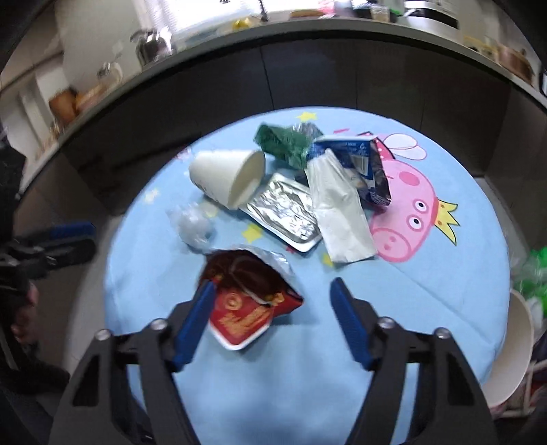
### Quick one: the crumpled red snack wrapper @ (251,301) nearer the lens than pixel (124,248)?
Yep

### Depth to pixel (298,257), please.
~194 millimeters

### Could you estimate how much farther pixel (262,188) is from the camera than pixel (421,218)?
~65 millimeters

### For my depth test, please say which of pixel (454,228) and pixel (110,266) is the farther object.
Pixel (110,266)

